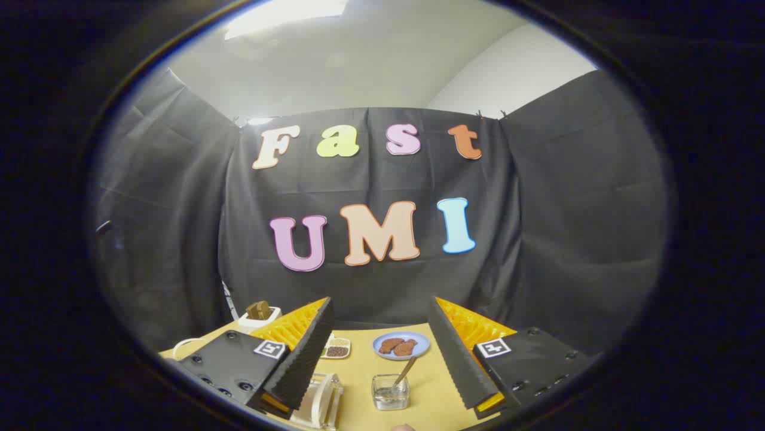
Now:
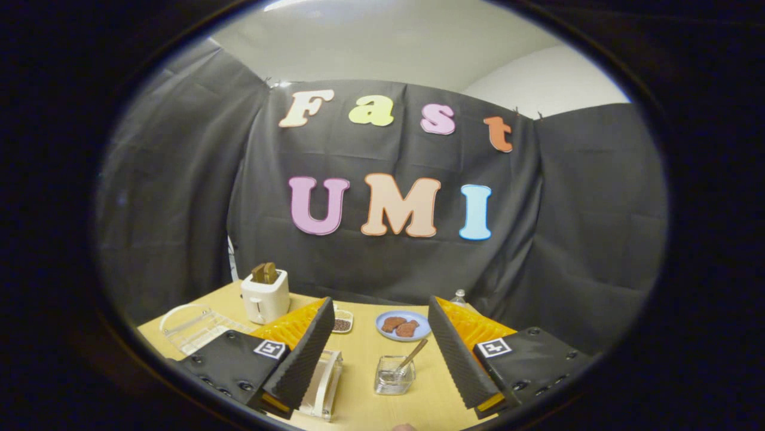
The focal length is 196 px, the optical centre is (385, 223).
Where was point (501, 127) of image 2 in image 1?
[467, 134]
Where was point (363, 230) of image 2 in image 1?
[347, 261]
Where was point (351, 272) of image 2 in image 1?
[344, 302]
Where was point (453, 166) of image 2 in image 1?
[425, 183]
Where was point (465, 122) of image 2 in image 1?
[429, 137]
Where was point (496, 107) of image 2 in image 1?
[458, 115]
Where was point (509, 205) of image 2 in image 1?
[489, 211]
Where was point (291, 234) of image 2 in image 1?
[281, 274]
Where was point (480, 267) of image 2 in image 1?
[471, 277]
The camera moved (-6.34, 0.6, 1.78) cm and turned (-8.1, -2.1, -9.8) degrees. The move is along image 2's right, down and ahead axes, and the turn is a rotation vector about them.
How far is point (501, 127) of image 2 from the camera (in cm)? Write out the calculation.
Same point in image 1: (467, 134)
Lens distortion: too large to triangulate
Estimated depth ≈ 95.4 cm
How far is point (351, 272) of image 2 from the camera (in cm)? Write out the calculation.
Same point in image 1: (344, 302)
Lens distortion: too large to triangulate
Estimated depth ≈ 91.4 cm
